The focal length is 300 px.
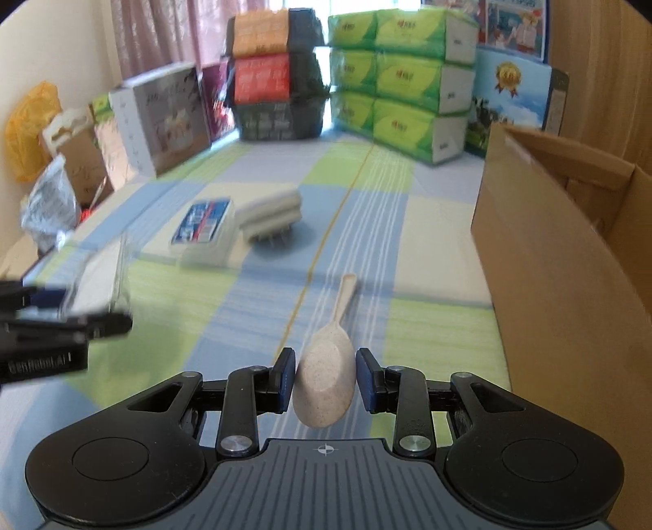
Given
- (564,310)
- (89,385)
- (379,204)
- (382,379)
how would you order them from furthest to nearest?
(379,204), (89,385), (564,310), (382,379)

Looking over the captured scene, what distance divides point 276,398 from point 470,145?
0.535 metres

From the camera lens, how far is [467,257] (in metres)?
0.282

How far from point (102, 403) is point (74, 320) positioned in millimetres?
98

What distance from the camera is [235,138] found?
22.16 inches

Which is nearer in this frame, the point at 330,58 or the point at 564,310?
the point at 564,310

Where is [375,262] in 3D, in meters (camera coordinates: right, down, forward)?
(0.047, -0.018, 0.283)

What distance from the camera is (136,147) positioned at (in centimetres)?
43.6

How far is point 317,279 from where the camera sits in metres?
0.272

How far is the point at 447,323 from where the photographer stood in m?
0.229

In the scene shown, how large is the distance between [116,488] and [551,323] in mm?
193

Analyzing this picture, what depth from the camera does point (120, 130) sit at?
0.436m

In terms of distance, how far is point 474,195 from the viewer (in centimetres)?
36.7

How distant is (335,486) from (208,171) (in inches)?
19.95

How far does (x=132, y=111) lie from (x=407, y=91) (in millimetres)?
443

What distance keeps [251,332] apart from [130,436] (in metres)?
0.185

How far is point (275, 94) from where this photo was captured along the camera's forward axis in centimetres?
44.1

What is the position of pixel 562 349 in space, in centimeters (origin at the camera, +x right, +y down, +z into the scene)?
(12.5, 3.5, 12.2)

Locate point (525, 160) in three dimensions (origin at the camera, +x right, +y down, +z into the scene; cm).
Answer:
(13.7, -8.3, 16.4)

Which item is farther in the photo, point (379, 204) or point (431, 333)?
point (379, 204)

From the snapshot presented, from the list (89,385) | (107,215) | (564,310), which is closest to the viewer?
(564,310)

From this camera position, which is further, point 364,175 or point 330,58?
point 330,58

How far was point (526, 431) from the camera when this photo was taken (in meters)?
0.053
